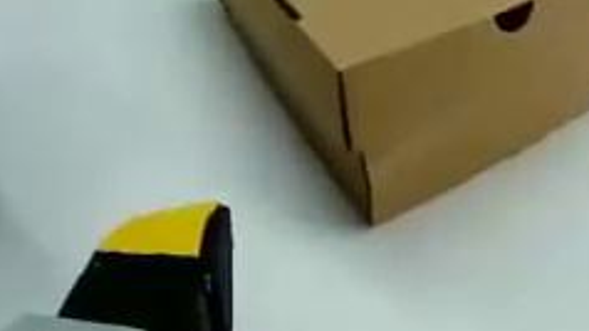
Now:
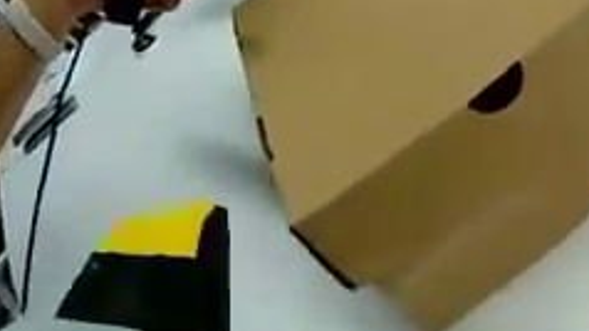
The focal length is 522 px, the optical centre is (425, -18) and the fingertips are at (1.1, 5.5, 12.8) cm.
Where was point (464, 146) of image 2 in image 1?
[464, 55]
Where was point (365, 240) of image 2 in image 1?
[371, 107]
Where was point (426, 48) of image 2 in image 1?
out of view
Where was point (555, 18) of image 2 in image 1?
out of view
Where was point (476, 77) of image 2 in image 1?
[487, 4]
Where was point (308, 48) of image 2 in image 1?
out of view
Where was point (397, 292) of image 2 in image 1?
[372, 171]
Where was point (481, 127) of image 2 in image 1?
[485, 43]
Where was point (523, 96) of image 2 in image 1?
[519, 30]
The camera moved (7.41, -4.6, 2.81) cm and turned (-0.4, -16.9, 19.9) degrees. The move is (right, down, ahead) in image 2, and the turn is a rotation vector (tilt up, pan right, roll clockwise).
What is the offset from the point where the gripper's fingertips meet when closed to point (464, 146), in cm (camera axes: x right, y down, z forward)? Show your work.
In image 1: (464, 55)
Lens distortion: small
With the camera's turn undone = (464, 55) rotated by (0.4, 16.9, -19.9) degrees = (648, 10)
Parallax in x = 648 - 464 = 184 px
Pixels from centre = 648 - 425 = 223 px
Depth = (focal length * move right - pixels from centre * move ahead) / parallax = (522 * 7.41 - 223 * 2.81) / 184 = (3868.02 - 626.63) / 184 = 3241.39 / 184 = 17.6 cm
Right of the camera ~ 1.3 cm
Down from the camera ~ 5.8 cm
From the fingertips = (right, down, depth) - fingertips = (1.3, 5.8, 17.6) - (1.1, 5.5, 12.8) = (0.2, 0.3, 4.8) cm
Between the fingers? no
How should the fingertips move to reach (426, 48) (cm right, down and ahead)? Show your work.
In image 1: out of view, so can't triangulate
Depth by eye ~ 21.1 cm
Right of the camera = (x - centre x) * depth / focal length = (426 - 425) * 21.1 / 522 = 0.0 cm
Down from the camera = (y - centre y) * depth / focal length = (48 - (-18)) * 21.1 / 522 = 2.7 cm
From the fingertips = (right, down, depth) - fingertips = (0.0, 2.7, 21.1) - (1.1, 5.5, 12.8) = (-1.1, -2.8, 8.3) cm
Between the fingers? no
